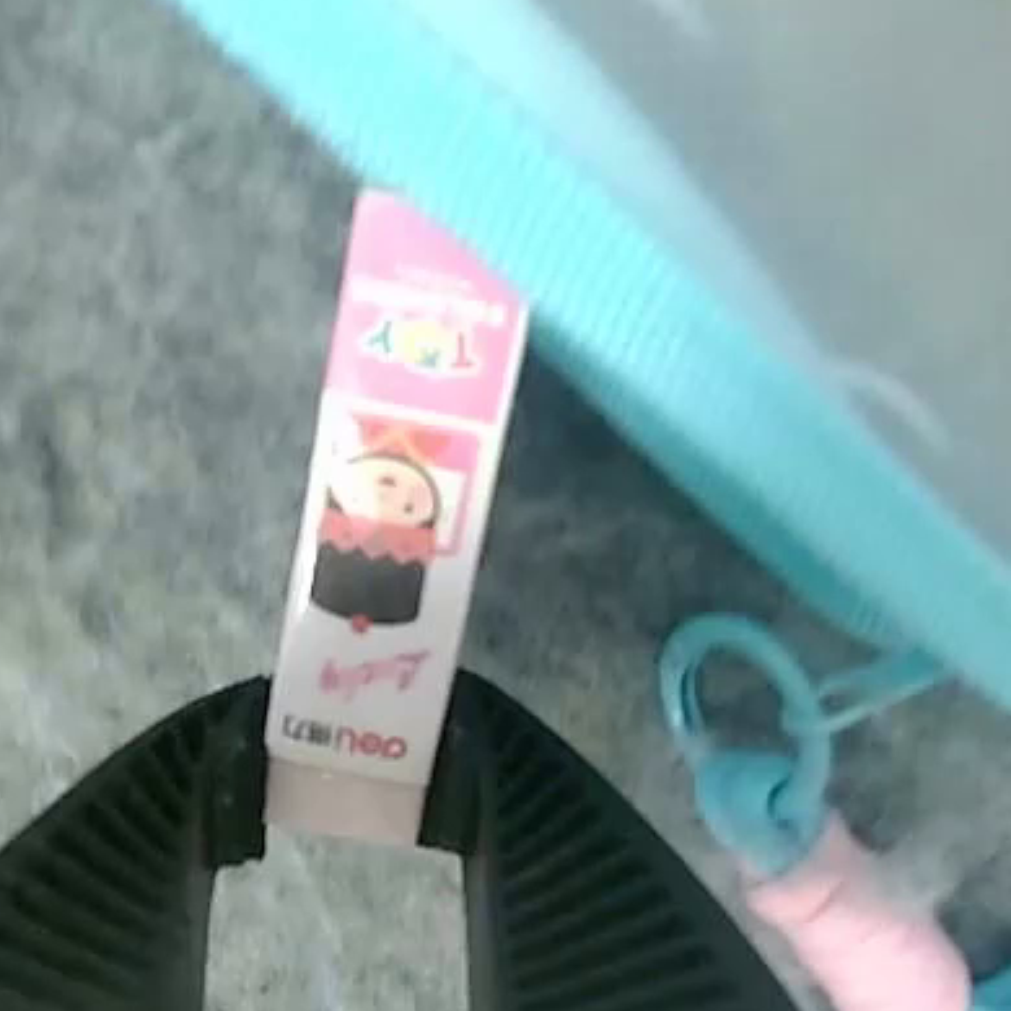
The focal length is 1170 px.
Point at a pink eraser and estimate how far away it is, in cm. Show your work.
Location: (390, 532)
Endpoints: (341, 834), (446, 236)
Size in the image = sqrt((446 - 341)^2 + (834 - 236)^2) = 607 px
Actual size ≈ 5.9 cm
Depth = focal length * actual size / size in the image = 1170 * 5.9 / 607 = 11.4 cm
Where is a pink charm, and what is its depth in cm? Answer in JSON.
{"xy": [854, 939], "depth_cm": 13.5}
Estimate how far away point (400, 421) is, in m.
0.10
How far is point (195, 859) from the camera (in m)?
0.10
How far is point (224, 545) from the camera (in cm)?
13.3
